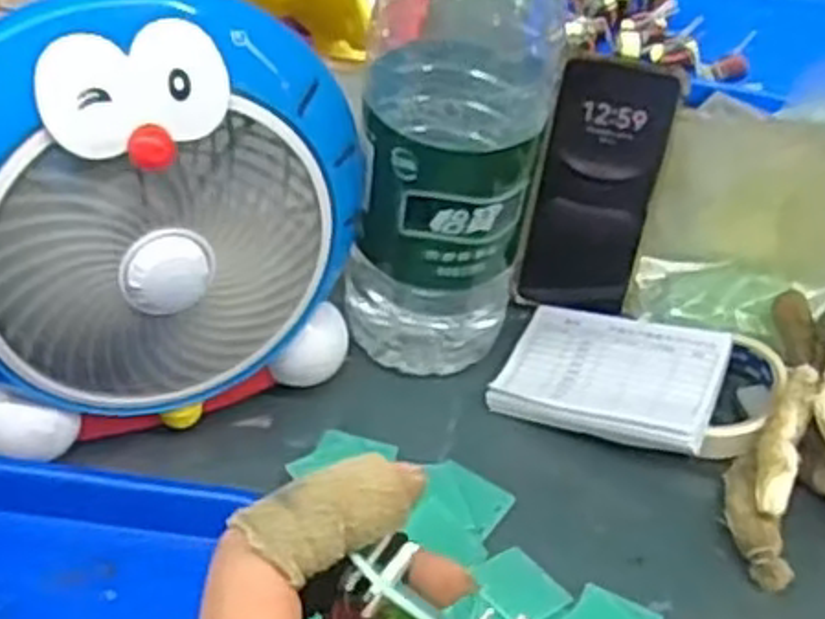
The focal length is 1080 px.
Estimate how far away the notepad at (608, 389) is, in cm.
68.1
